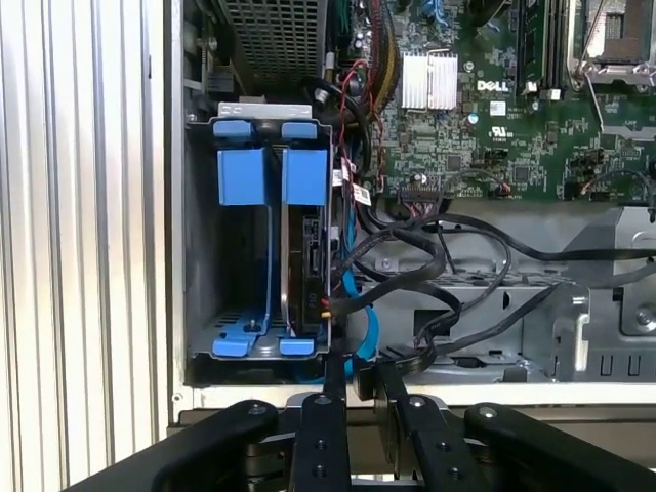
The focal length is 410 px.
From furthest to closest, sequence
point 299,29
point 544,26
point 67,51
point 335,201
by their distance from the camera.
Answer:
point 67,51, point 544,26, point 335,201, point 299,29

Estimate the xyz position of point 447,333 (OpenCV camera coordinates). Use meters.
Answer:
(0.078, 0.053, 0.262)

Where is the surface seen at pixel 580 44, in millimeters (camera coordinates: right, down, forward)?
(209, -171, 332)

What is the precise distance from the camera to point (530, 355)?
252 millimetres

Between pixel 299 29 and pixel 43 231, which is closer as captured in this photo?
pixel 299 29

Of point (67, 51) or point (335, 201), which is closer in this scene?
point (335, 201)

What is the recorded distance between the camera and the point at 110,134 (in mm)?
334

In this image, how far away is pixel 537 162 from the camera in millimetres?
339

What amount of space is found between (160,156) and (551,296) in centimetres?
30.9

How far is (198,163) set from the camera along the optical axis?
21.4 cm

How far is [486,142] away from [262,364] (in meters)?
0.257

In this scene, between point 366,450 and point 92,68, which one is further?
point 92,68

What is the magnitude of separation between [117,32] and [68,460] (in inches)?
14.33

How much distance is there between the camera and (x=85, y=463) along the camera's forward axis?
1.131ft

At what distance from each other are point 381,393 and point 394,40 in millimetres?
225

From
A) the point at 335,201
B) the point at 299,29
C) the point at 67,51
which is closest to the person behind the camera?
the point at 299,29

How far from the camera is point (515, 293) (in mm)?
261

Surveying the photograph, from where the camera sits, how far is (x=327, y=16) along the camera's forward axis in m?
0.294

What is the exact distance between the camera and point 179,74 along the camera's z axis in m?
0.181

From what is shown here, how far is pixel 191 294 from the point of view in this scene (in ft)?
0.689

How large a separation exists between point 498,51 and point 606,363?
0.250 meters

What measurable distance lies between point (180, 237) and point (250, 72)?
0.150 meters

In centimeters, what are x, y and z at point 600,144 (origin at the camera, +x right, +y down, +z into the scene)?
(23.2, -9.1, 34.1)
